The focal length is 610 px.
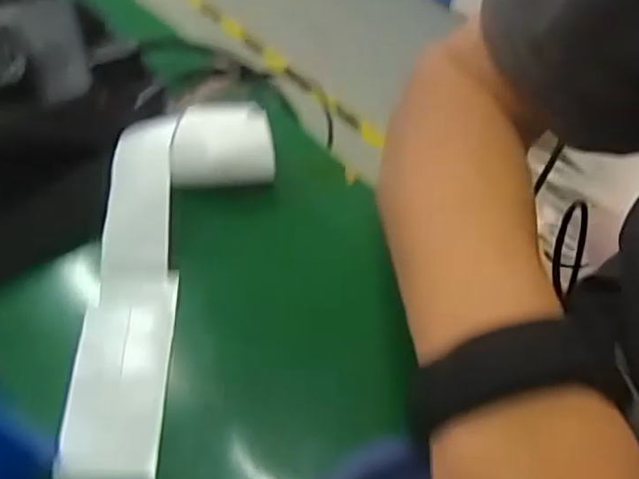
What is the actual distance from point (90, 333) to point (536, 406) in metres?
0.194

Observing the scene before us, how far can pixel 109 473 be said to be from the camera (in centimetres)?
23.7

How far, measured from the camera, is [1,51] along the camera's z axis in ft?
0.933

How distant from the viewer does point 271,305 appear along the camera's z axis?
0.328 meters

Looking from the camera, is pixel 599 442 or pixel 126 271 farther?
pixel 126 271

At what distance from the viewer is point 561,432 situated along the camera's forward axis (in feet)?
0.491

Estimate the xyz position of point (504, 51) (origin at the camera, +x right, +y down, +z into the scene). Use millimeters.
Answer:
(74, -75, 249)

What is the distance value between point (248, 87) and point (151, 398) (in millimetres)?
183

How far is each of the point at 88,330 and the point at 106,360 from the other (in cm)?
1.6

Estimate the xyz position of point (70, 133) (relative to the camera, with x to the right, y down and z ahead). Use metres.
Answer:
(-0.117, -0.050, 0.294)

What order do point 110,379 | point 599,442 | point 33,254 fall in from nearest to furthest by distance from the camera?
point 599,442 → point 110,379 → point 33,254

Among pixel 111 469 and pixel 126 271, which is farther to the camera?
pixel 126 271

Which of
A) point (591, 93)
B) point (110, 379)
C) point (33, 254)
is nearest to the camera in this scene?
point (591, 93)

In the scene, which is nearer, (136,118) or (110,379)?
(110,379)

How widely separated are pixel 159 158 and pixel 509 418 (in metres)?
0.203

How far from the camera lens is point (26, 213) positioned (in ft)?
0.959

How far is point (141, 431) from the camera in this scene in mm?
249

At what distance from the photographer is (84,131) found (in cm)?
29.8

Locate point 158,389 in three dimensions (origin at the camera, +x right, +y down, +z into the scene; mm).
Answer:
(-69, 65, 262)

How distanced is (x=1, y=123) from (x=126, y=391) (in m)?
0.131

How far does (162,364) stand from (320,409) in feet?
0.280

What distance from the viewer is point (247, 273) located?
1.089 feet

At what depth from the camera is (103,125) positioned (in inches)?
11.95
